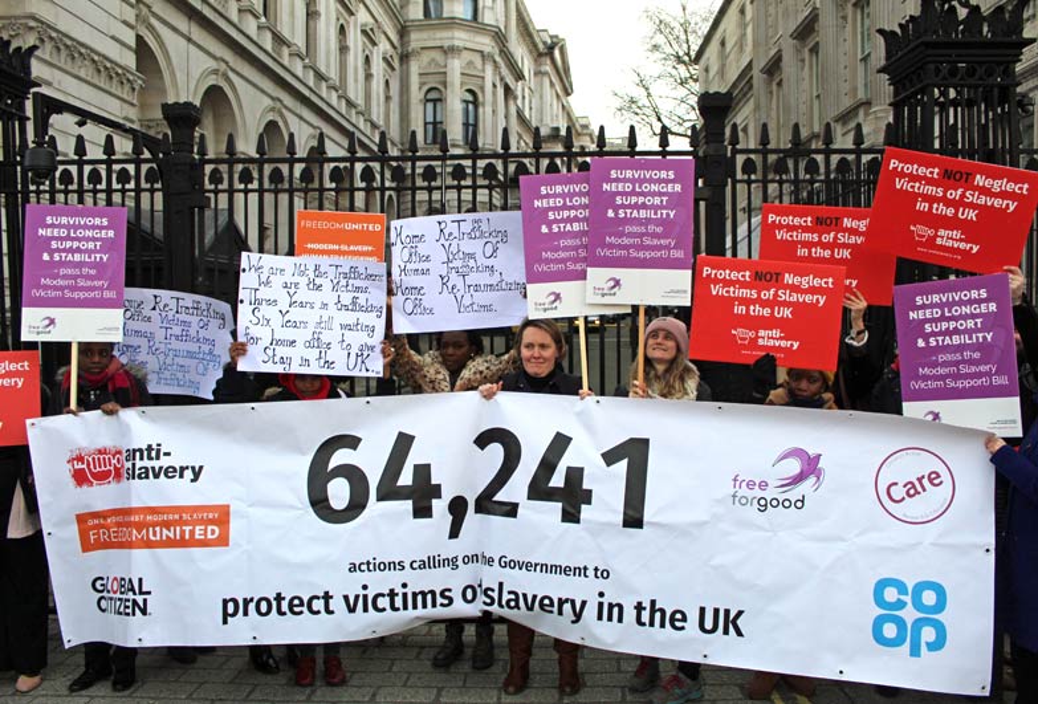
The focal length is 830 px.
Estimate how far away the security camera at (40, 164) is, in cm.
531.6
